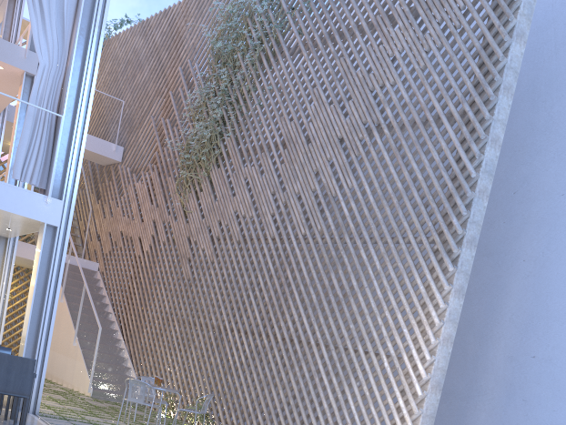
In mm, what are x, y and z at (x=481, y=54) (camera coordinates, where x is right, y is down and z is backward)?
(1204, -897, -5039)

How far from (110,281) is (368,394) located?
472cm

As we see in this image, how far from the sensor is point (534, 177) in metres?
5.76

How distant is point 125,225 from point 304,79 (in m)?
3.16

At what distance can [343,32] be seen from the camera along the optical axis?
6362 millimetres

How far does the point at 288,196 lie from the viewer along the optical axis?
6.35m

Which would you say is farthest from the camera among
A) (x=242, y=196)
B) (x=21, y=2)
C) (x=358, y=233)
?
(x=21, y=2)

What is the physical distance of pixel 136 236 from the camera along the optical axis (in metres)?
8.56

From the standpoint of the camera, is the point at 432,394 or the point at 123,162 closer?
the point at 432,394

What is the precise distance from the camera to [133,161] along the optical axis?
9.29 metres

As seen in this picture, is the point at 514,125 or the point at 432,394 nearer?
the point at 432,394

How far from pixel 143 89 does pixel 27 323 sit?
4.85 metres

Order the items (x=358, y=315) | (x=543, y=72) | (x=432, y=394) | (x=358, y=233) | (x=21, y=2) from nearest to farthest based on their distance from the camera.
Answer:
(x=432, y=394) → (x=358, y=315) → (x=358, y=233) → (x=543, y=72) → (x=21, y=2)

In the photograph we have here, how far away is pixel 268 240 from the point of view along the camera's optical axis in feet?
21.0

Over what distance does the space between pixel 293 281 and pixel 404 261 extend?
4.29ft

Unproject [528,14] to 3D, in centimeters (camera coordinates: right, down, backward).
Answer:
(148, -112, -509)

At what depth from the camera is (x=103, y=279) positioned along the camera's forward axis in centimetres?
907

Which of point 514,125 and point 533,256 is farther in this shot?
point 514,125

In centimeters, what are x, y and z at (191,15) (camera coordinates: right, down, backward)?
(-90, -185, -889)

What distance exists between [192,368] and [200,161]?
77.7 inches

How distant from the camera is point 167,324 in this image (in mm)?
7506

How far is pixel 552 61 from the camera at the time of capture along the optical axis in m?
6.02

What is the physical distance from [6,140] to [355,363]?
6.35 metres
